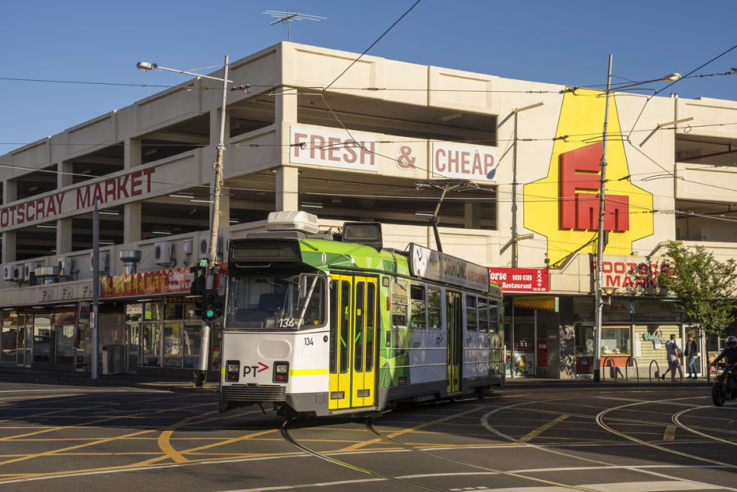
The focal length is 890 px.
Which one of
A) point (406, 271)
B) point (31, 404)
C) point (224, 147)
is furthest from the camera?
point (224, 147)

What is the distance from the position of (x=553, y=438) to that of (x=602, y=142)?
1033 inches

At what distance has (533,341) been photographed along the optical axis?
38830mm

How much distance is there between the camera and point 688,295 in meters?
37.1

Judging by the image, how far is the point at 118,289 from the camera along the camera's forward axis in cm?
3942

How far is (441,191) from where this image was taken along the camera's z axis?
38.2 meters

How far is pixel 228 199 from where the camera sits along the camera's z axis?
3571 cm

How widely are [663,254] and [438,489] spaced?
1236 inches

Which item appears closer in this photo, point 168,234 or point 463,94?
point 463,94

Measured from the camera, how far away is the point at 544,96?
38.3 meters

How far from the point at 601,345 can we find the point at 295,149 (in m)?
16.7

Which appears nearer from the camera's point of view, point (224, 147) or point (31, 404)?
point (31, 404)

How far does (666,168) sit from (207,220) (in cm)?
2403

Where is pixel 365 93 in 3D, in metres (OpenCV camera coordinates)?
(-0.12, -5.85, 34.28)

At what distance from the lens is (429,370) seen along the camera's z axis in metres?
19.3

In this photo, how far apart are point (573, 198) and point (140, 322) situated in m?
20.4

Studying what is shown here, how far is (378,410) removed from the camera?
53.9ft

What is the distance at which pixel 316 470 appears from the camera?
1069 cm

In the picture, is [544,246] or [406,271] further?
[544,246]

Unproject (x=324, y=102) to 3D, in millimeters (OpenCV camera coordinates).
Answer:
(-1712, -5635, 35219)

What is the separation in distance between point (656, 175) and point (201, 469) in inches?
1302

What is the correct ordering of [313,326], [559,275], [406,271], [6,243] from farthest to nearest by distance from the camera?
[6,243] > [559,275] > [406,271] > [313,326]

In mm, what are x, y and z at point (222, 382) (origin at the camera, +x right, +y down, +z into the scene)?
(-2437, 2278, 14931)
